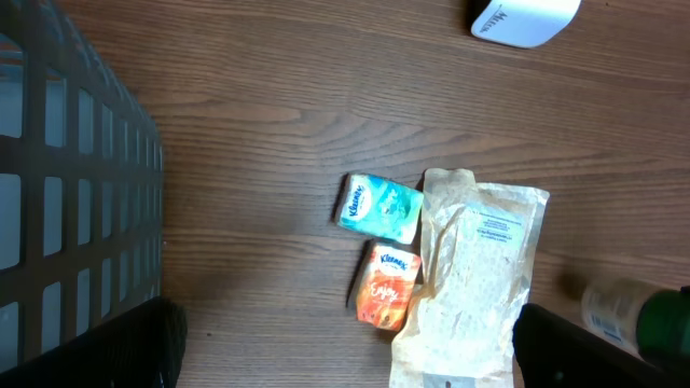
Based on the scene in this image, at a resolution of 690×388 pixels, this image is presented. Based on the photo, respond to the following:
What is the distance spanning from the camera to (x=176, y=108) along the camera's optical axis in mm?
318

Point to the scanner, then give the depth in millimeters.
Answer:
(522,16), 335 millimeters

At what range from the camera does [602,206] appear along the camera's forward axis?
0.414m

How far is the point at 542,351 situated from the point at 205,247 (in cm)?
30.1

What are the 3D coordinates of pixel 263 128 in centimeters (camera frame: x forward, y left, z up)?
(33.4, 8.0, 6.3)

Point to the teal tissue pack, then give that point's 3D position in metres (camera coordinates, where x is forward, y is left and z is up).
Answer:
(380, 207), at (0.328, -0.031, -0.012)

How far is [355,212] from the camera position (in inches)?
12.74

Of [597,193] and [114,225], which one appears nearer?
[114,225]

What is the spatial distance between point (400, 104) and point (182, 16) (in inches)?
8.75

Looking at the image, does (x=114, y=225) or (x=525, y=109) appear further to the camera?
(x=525, y=109)

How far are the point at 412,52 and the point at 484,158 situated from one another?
138mm

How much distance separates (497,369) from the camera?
368 mm

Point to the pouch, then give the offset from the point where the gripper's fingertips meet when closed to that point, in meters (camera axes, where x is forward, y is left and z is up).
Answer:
(473, 281), offset (0.243, -0.124, -0.050)

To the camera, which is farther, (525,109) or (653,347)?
(525,109)

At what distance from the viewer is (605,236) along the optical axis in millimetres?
415

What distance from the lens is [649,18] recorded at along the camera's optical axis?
1.405 ft

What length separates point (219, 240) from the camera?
32.7cm

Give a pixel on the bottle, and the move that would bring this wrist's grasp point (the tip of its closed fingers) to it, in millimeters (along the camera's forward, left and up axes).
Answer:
(620,316), offset (235, -262, -82)

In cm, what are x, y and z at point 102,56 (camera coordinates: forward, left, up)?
(30.8, 21.7, 12.3)

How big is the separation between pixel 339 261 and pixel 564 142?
11.58 inches

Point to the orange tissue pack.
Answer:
(385, 286)

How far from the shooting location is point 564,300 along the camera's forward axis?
15.92 inches
